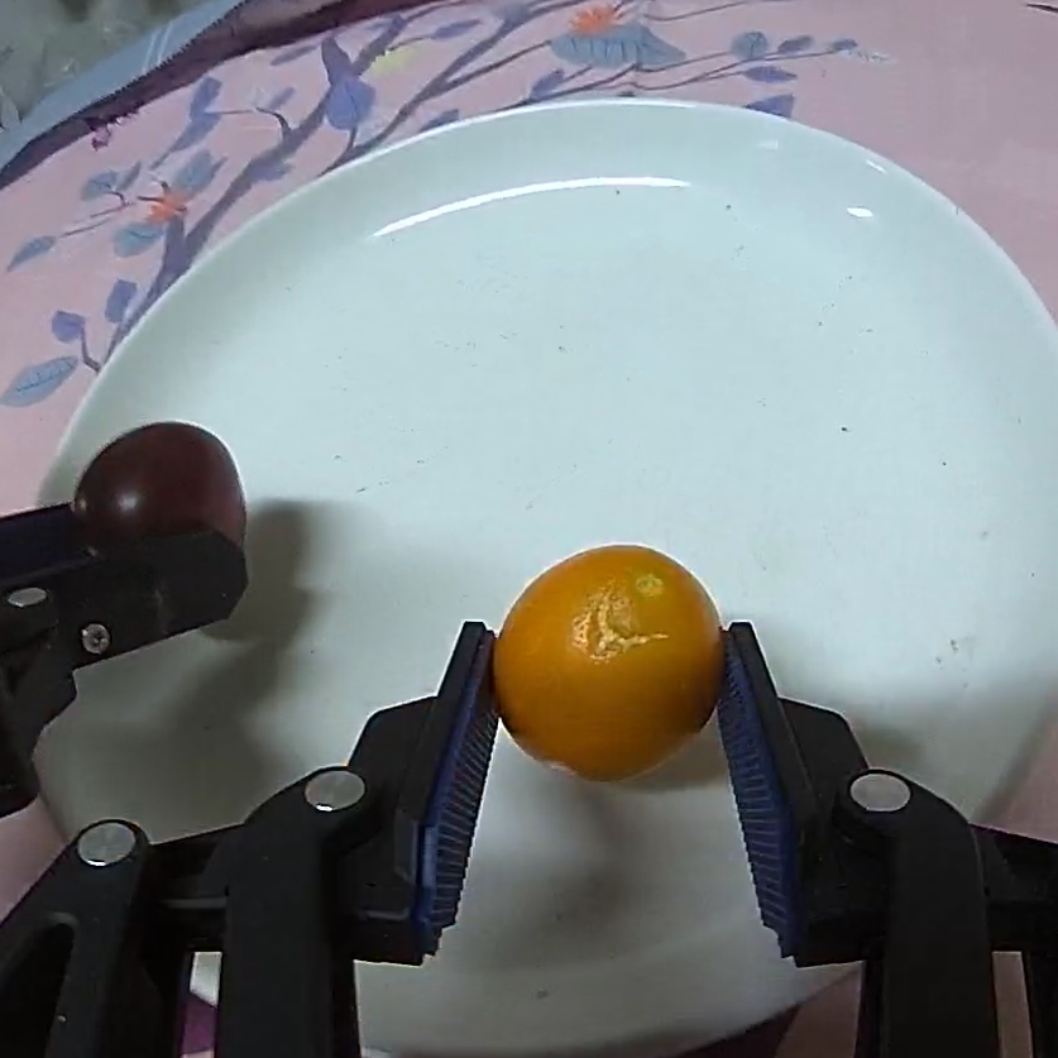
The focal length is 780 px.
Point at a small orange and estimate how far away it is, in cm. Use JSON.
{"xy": [607, 657], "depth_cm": 10.3}
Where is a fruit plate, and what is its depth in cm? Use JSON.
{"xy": [510, 344], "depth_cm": 21.5}
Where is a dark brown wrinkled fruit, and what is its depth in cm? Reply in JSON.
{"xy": [158, 480], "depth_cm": 14.7}
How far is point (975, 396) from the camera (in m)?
0.159
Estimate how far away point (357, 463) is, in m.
0.198
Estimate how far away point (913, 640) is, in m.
0.139
